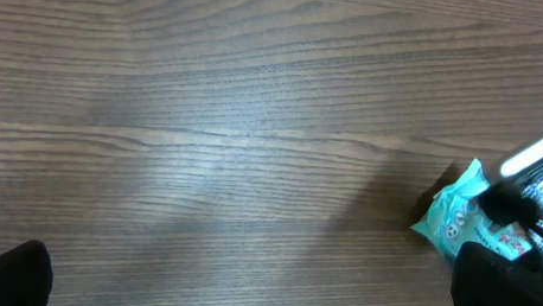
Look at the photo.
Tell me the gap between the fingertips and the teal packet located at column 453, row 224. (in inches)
11 in
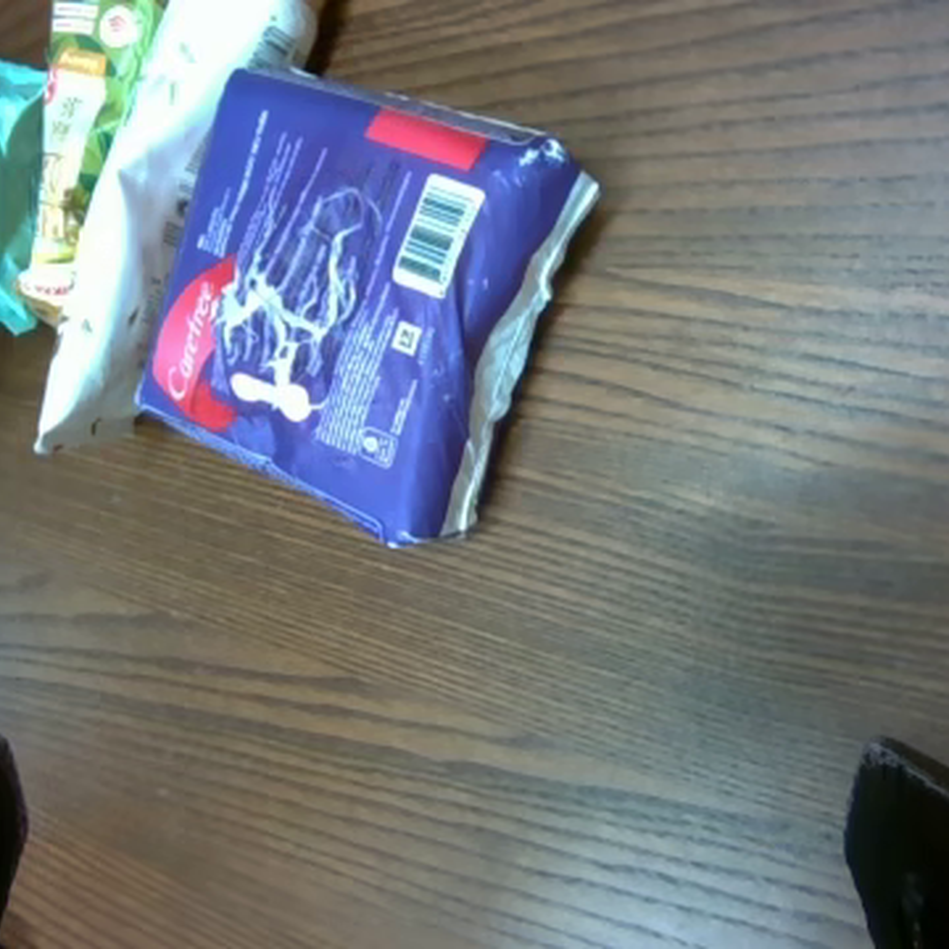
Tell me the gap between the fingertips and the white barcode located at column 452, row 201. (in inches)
7 in
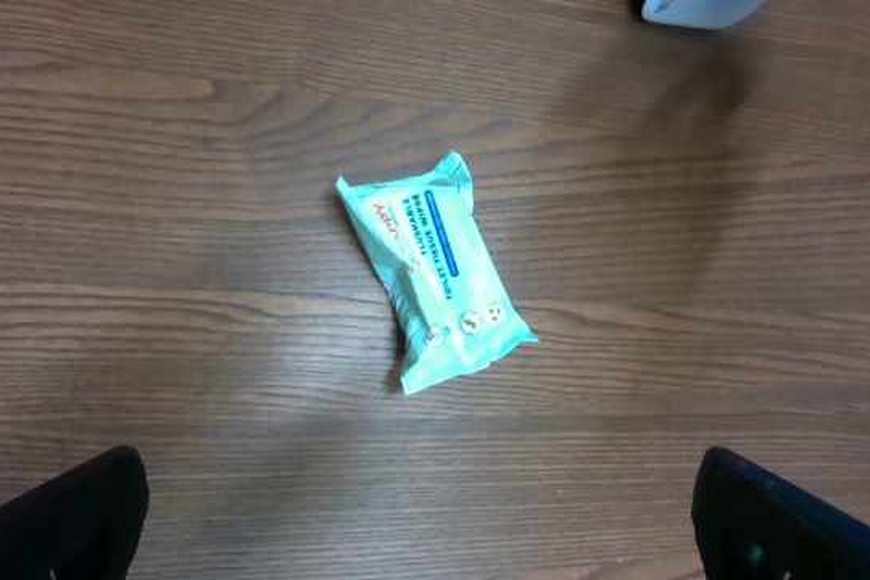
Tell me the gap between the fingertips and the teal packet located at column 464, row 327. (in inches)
8 in
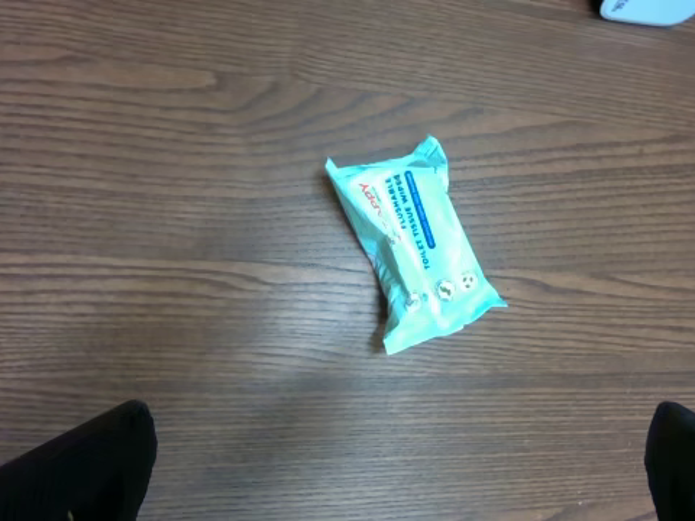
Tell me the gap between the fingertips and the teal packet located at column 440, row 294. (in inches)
8 in
